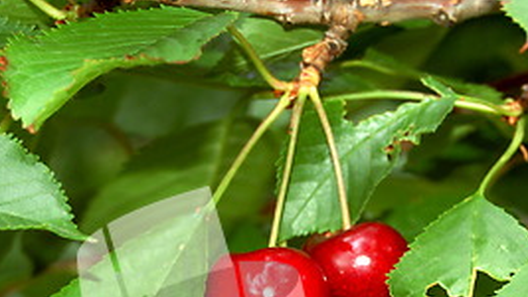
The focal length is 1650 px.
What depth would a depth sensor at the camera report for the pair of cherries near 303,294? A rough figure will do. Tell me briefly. 0.29 meters or so.
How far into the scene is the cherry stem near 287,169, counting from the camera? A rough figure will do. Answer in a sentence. It's 0.31 meters away.
